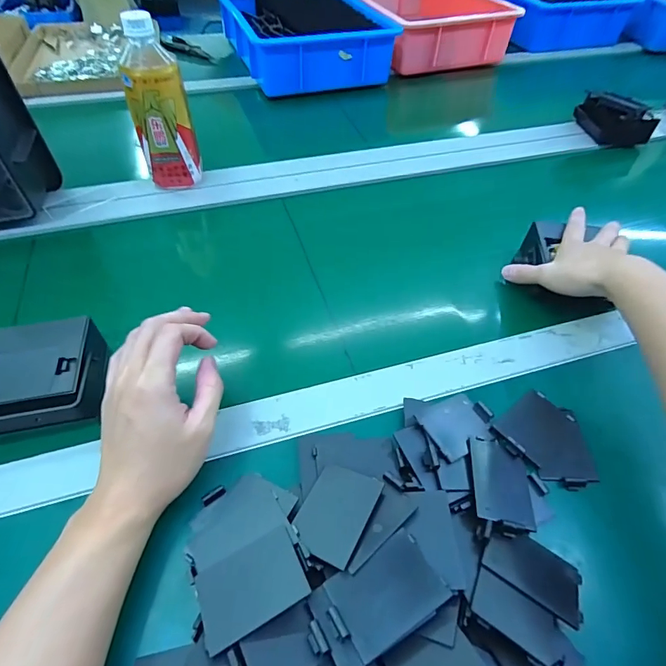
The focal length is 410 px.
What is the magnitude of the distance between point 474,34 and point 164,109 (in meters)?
0.673

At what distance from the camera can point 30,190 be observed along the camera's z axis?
0.478 meters

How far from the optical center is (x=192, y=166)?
0.541m

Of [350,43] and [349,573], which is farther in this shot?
[350,43]

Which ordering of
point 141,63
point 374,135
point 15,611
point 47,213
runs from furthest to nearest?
point 374,135 → point 47,213 → point 141,63 → point 15,611

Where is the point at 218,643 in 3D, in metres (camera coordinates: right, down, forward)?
(-0.062, 0.168, 0.223)

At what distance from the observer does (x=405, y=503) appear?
27.7cm

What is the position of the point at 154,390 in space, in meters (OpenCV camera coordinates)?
(-0.113, 0.037, 0.262)

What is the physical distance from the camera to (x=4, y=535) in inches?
11.18

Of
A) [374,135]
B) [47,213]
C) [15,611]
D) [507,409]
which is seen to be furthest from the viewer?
[374,135]

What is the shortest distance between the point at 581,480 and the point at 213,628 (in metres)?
0.269

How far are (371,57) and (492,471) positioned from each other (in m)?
0.760

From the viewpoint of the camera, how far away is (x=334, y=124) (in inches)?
33.73

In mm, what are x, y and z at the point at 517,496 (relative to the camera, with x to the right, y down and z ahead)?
(133, 118, 299)

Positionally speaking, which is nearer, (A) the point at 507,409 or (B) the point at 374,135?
(A) the point at 507,409

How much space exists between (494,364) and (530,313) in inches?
4.90

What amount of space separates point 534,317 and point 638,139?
1.466ft

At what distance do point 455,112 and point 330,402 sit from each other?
81.9 cm

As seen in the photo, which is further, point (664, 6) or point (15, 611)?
point (664, 6)

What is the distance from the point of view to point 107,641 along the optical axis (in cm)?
23.0

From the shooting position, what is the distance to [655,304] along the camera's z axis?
30.4 centimetres

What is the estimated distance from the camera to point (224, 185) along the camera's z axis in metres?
0.565

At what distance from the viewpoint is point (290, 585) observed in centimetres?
23.7
